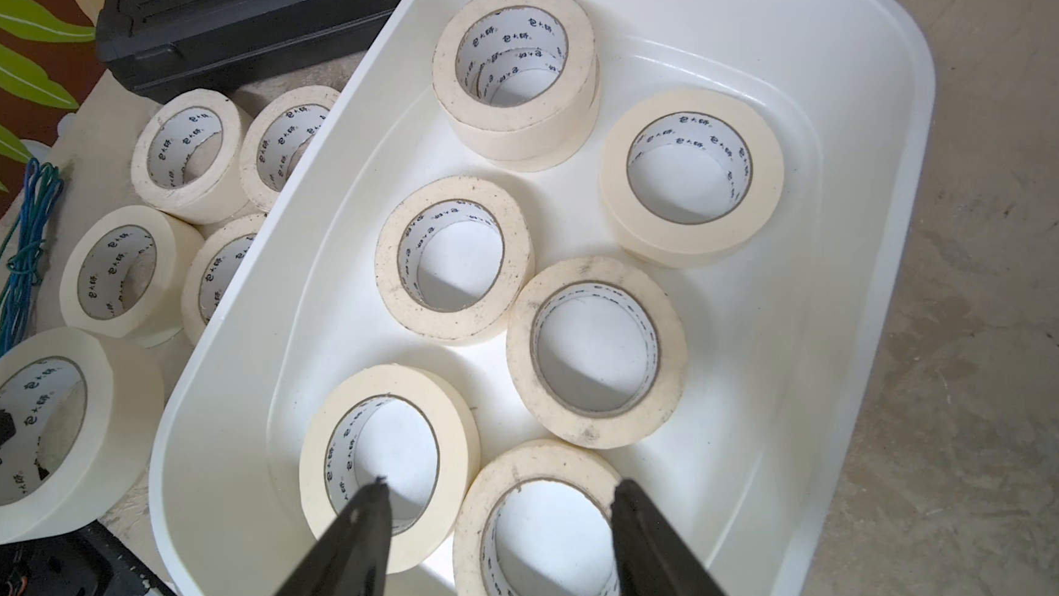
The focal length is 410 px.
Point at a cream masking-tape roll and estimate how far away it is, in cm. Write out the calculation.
Location: (703, 127)
Edges: (692, 89), (692, 265)
Size in the image = 265 - 89 = 176 px
Physical size ≈ 12.0 cm
Distance from the camera = focal length * physical size / size in the image = 410 * 12.0 / 176 = 28.0 cm
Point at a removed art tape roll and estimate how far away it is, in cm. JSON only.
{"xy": [46, 398], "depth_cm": 28.3}
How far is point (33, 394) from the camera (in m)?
0.28
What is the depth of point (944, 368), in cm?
25.8
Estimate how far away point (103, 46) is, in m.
0.38
